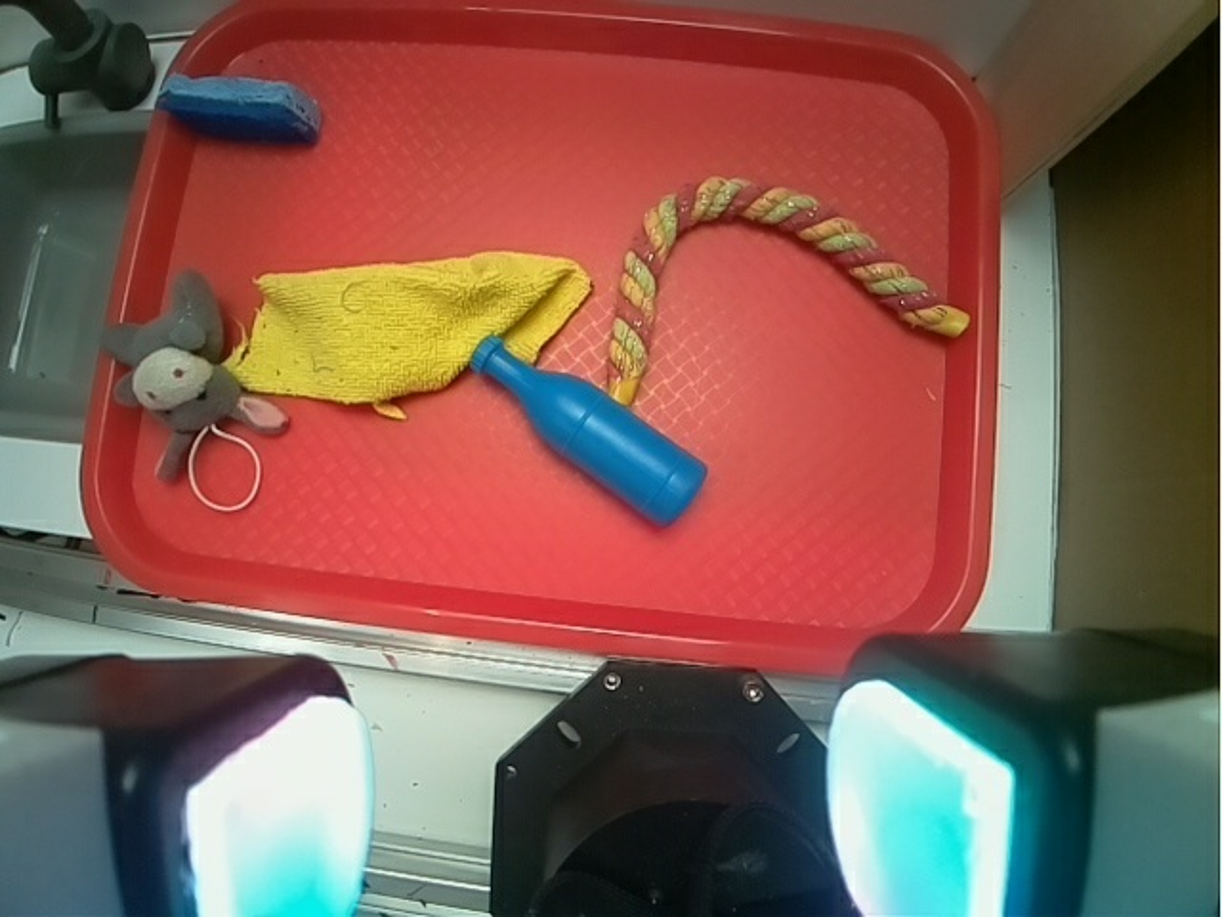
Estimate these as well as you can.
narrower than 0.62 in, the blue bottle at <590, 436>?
no
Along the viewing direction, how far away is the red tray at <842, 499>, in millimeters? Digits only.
285
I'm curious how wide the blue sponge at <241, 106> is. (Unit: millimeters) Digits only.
31
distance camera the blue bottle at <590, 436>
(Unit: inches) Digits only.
10.5
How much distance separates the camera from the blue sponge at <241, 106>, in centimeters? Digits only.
29.5
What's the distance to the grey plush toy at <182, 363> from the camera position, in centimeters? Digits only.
26.9
